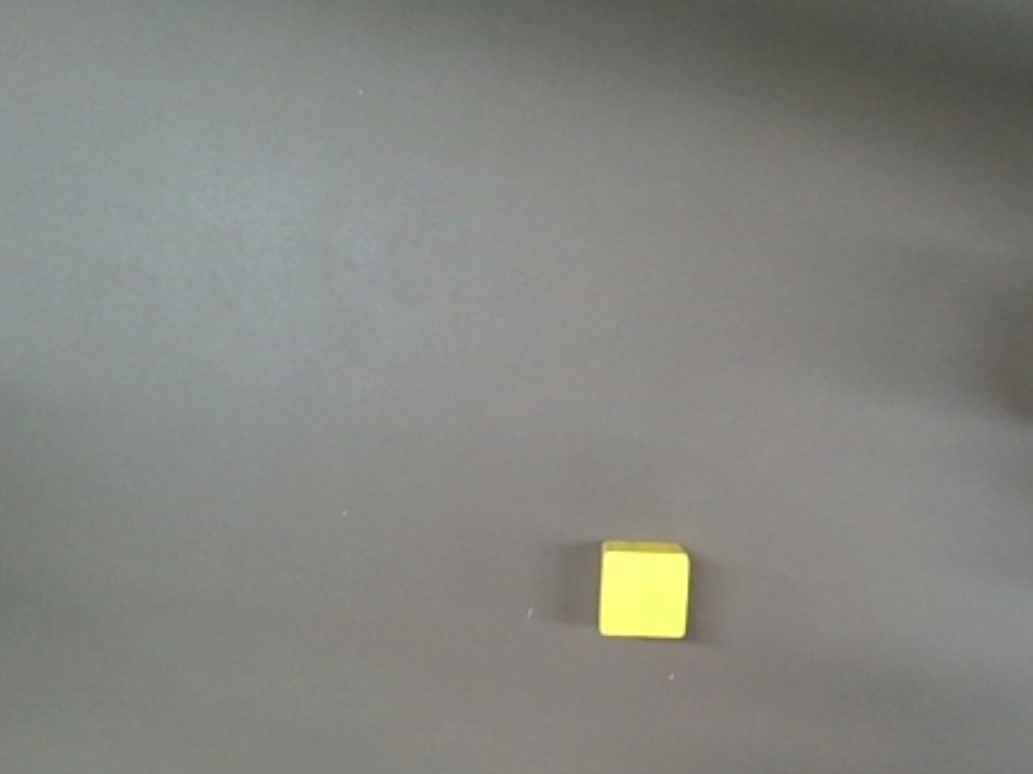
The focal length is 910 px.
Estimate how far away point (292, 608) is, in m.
0.567
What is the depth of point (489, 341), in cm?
55.4
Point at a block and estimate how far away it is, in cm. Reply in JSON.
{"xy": [646, 573], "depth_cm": 52.1}
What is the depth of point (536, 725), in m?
0.574
